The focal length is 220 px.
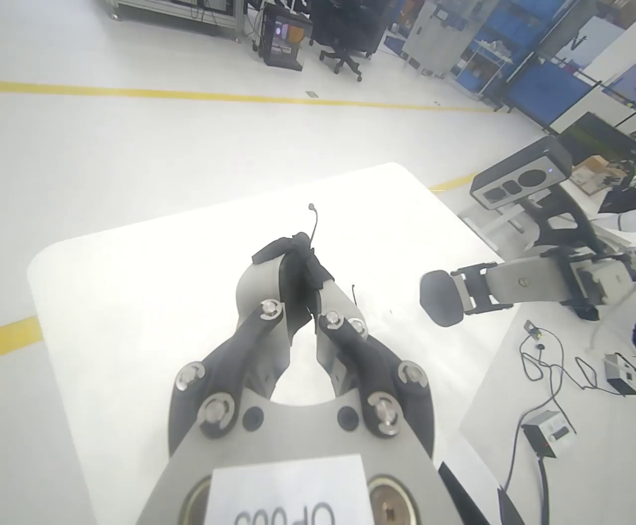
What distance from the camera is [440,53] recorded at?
4439 millimetres

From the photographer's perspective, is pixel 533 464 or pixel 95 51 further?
pixel 95 51

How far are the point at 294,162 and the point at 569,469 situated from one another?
2.425m

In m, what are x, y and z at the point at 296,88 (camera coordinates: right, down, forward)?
(-0.099, -1.885, 2.429)

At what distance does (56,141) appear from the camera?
1.174 m

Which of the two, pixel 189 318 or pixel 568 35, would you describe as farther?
pixel 568 35

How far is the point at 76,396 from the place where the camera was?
25.9cm

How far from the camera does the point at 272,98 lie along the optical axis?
84.45 inches

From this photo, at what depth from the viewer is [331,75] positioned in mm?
2975

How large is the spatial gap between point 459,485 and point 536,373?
1.335 meters

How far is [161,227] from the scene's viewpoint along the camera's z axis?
40.1 cm

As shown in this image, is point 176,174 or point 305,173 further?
point 305,173

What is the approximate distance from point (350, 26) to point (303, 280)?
12.670 feet

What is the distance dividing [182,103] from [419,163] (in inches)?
92.15

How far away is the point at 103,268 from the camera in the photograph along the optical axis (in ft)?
1.107

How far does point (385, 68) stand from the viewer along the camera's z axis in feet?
13.064

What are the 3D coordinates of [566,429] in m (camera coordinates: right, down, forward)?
(1.404, 0.908, 1.192)
